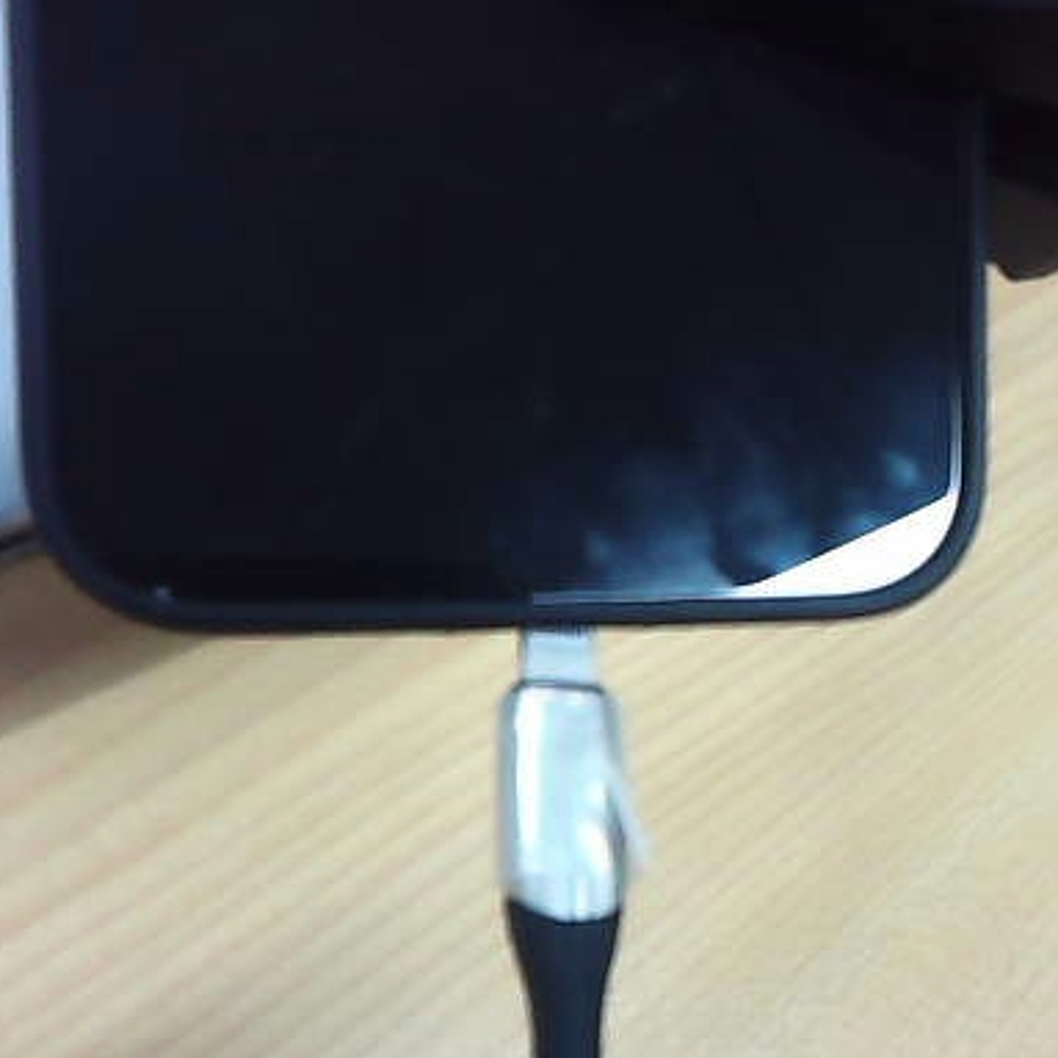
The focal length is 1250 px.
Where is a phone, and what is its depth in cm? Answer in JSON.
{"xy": [515, 302], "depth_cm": 10.1}
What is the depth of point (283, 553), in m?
0.097
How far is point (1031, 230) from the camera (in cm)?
14.0
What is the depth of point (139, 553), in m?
0.095
